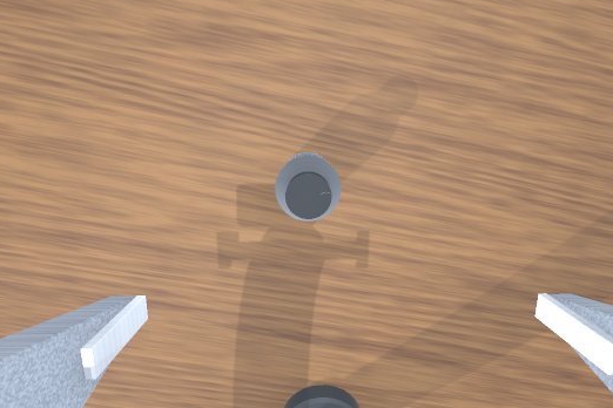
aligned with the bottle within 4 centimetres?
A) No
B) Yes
B)
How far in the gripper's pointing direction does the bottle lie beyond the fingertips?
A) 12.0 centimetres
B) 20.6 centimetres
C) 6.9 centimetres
A)
